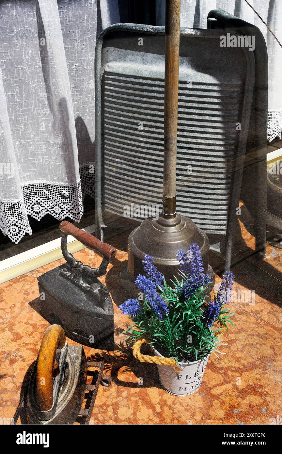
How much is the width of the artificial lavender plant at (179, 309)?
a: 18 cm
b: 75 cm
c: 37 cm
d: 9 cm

a

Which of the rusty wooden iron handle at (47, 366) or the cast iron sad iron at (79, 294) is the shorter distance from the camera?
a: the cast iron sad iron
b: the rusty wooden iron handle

b

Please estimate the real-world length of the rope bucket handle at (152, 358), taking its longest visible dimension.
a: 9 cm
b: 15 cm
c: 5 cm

a

